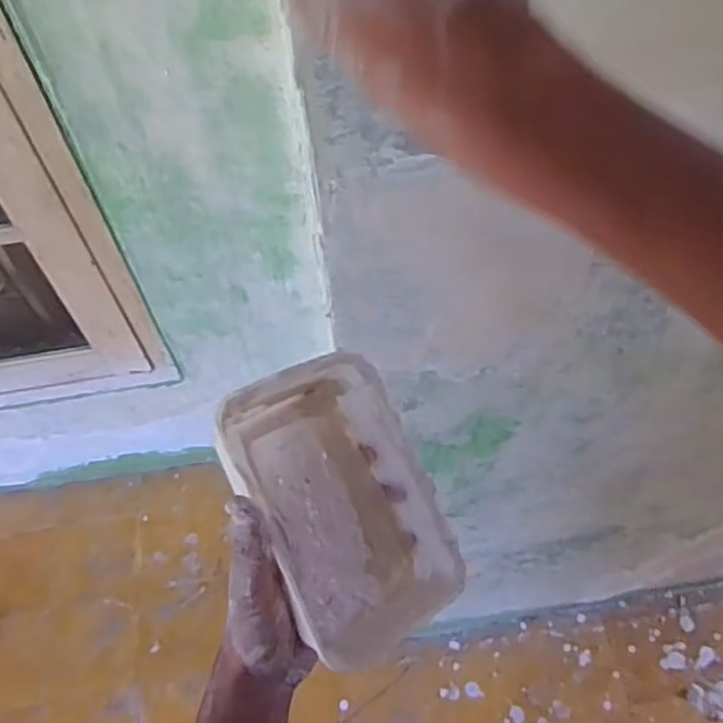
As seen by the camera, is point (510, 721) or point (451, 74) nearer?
point (451, 74)

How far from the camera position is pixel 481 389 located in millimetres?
763

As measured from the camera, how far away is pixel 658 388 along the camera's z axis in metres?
0.82

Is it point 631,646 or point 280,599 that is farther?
point 631,646

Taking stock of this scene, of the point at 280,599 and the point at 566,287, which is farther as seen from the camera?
the point at 566,287

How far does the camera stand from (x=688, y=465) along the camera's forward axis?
3.539 feet

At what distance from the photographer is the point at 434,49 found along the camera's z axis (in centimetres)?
26.1

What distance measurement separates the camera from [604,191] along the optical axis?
0.28m

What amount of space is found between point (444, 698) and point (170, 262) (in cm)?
105.3

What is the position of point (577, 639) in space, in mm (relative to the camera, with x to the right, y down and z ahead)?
(469, 602, 1587)

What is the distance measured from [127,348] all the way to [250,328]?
24.8 cm

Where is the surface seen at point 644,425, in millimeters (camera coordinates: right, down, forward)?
(346, 78, 894)

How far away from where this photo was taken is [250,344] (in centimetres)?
144.1

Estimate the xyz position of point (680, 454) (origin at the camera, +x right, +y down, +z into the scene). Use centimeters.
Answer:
(44.8, 13.1, 102.8)

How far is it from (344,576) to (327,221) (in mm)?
243

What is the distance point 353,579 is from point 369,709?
1.23 m

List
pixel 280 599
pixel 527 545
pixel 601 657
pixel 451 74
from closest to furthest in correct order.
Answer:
pixel 451 74 → pixel 280 599 → pixel 527 545 → pixel 601 657

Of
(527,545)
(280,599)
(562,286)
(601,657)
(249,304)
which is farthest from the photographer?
(601,657)

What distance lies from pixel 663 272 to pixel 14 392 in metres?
1.47

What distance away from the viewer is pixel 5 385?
4.862 feet

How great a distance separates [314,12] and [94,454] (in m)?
1.65

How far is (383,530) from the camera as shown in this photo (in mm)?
483

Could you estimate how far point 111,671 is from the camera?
1588mm
